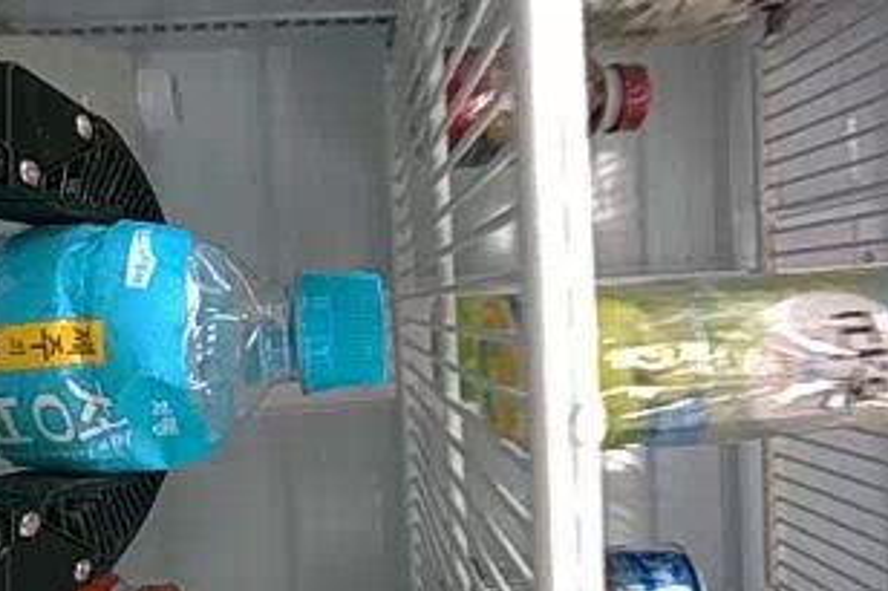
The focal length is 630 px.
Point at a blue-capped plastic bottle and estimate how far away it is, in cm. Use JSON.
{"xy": [79, 347], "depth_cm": 14.0}
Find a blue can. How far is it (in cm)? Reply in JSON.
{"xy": [655, 583], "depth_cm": 33.1}
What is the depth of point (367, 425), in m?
0.484
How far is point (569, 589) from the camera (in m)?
0.138
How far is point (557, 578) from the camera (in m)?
0.138
